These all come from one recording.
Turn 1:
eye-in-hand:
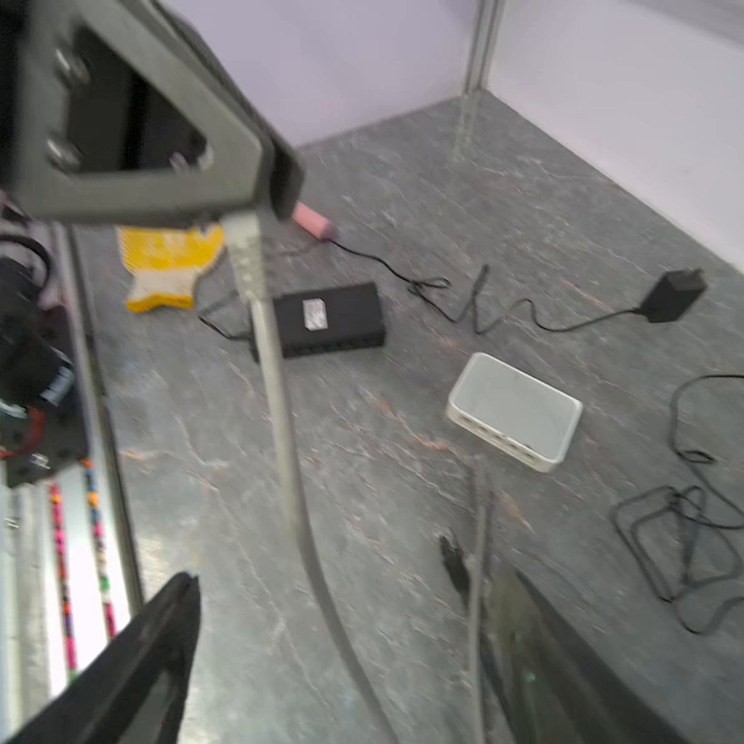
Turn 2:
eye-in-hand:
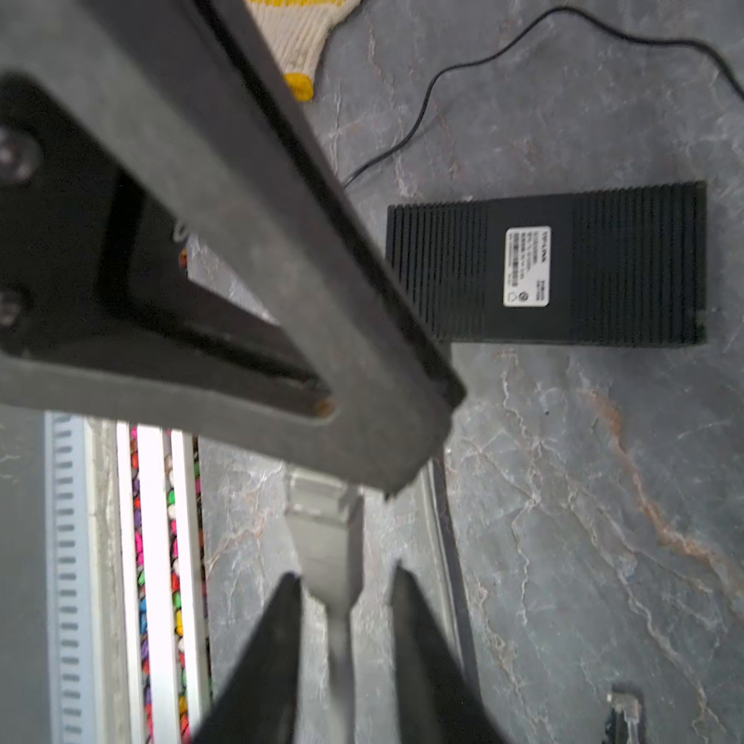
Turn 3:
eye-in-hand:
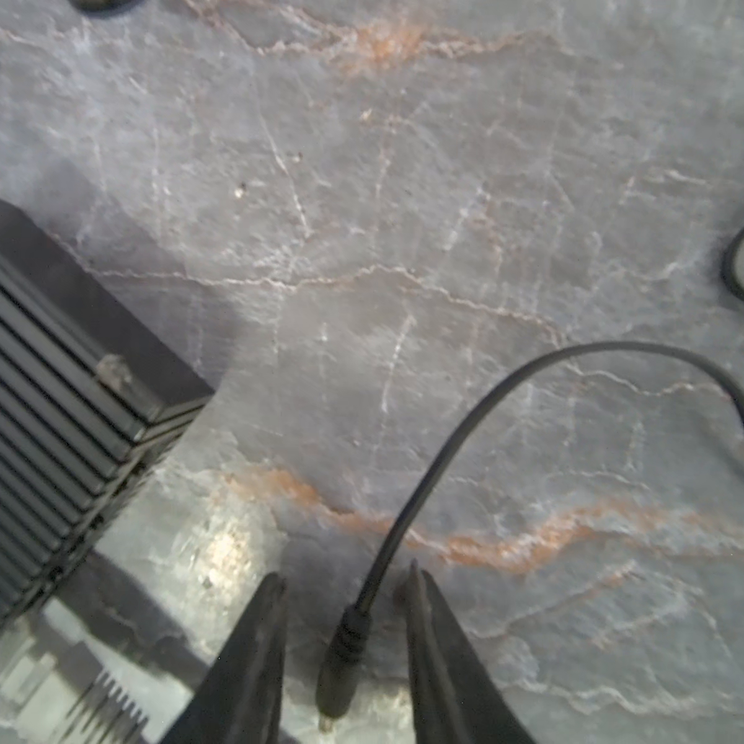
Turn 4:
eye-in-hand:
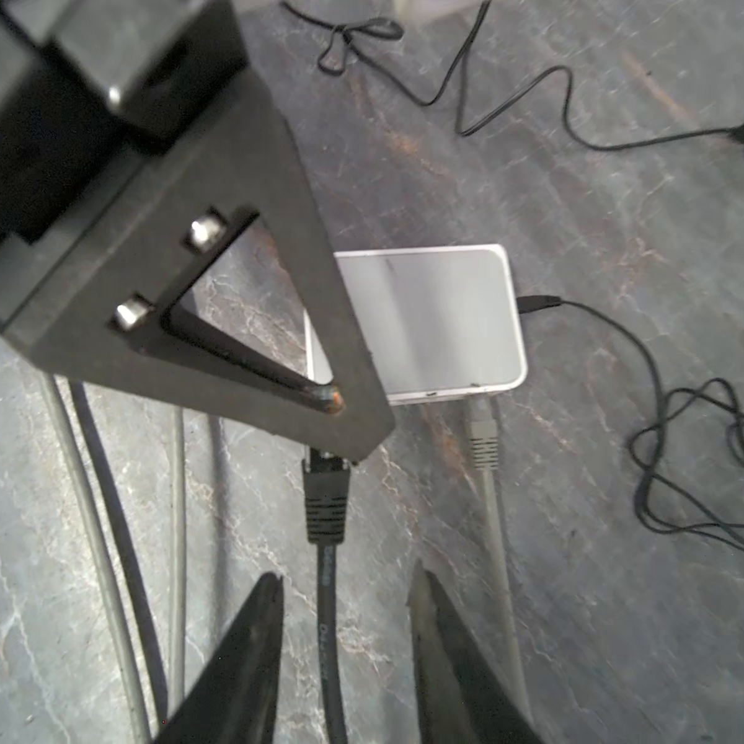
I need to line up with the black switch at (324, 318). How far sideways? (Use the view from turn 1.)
1.7 centimetres left

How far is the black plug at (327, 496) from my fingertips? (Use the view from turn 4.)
2.7 centimetres

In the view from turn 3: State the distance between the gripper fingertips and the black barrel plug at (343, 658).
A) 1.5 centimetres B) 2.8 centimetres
A

